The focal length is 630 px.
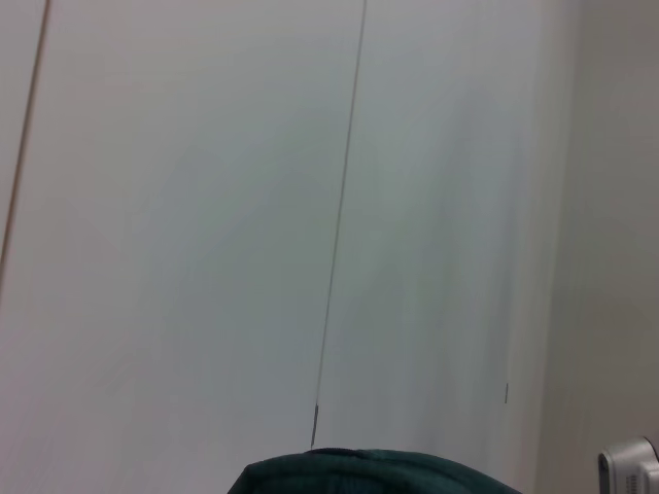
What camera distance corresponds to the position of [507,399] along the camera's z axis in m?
1.30

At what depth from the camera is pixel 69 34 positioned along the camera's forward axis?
40.4cm

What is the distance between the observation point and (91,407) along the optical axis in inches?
17.00

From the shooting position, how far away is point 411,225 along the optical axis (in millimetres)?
857

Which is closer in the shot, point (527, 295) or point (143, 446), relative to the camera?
point (143, 446)

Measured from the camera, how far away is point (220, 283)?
0.54m

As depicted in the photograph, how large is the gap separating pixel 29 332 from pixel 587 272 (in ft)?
4.91

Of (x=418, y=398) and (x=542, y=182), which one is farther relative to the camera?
(x=542, y=182)

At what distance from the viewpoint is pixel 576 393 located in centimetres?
157.8

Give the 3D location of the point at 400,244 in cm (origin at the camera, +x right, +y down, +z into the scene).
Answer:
(10.3, -0.7, 83.2)

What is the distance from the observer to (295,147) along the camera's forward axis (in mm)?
619

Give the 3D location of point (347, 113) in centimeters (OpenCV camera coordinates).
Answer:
(2.8, -15.2, 70.0)

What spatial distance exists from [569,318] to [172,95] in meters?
1.39

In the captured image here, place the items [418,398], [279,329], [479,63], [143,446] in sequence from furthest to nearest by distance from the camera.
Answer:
[479,63], [418,398], [279,329], [143,446]

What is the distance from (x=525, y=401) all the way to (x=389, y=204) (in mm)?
840

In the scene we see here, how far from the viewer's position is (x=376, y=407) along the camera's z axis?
797 millimetres

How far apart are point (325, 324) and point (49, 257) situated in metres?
0.34

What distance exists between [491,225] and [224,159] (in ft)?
2.43

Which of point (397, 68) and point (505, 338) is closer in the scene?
point (397, 68)

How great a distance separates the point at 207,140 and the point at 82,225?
0.14 meters

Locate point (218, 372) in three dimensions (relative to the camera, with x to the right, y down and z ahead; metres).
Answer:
(-0.089, 0.105, 0.540)

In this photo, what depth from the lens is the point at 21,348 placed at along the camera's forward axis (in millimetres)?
387

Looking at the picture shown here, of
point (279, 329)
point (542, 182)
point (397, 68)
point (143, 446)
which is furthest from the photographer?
point (542, 182)
